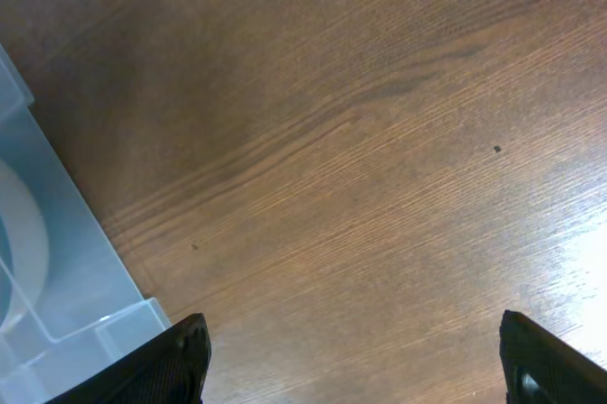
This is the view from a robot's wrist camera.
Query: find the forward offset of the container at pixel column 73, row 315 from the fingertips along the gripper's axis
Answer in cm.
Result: The container at pixel column 73, row 315: 19.6 centimeters.
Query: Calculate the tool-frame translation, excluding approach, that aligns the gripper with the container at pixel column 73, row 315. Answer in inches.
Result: You'd move 10.4 inches left and 6.8 inches down.
